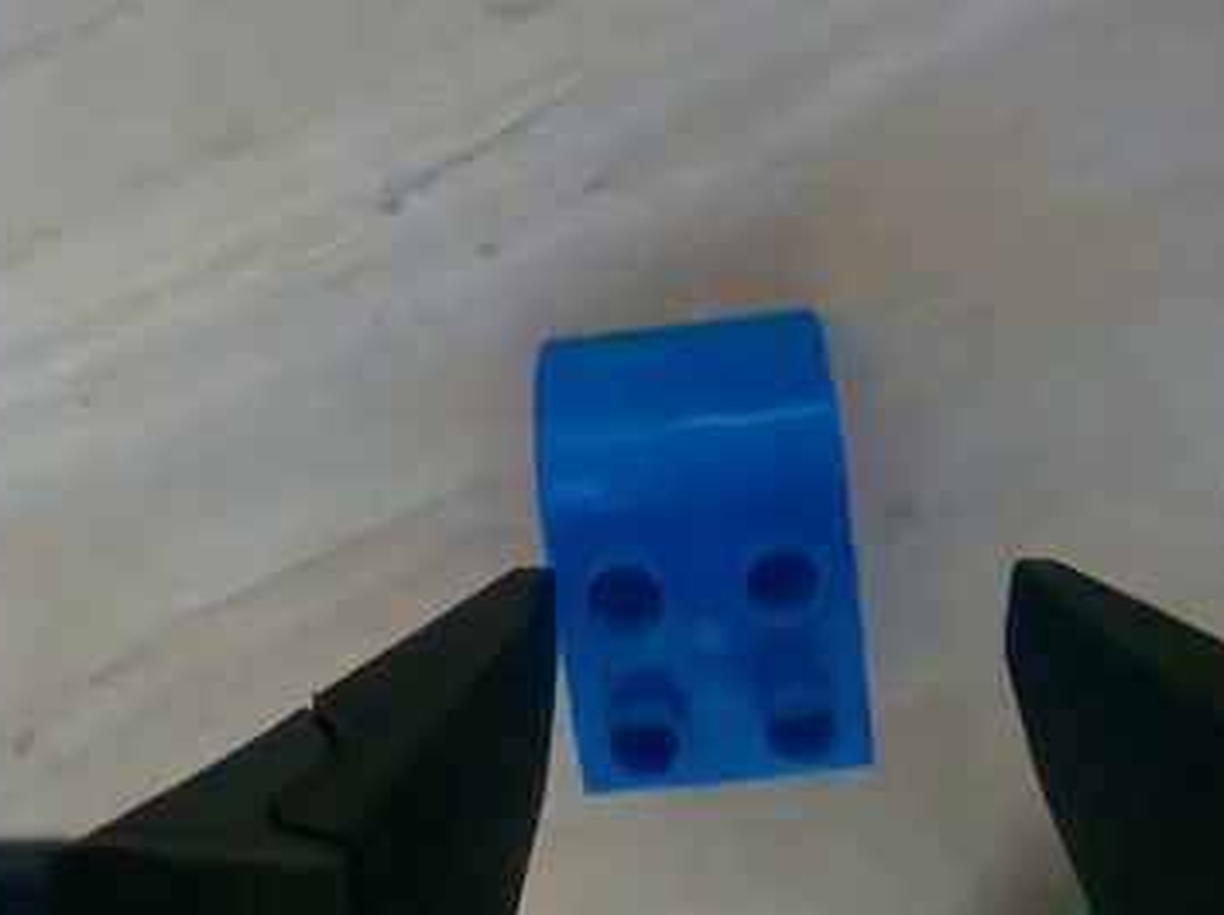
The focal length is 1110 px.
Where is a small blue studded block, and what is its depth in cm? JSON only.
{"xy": [694, 601], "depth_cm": 11.0}
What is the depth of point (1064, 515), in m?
0.14
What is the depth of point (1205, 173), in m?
0.12
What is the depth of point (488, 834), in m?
0.08
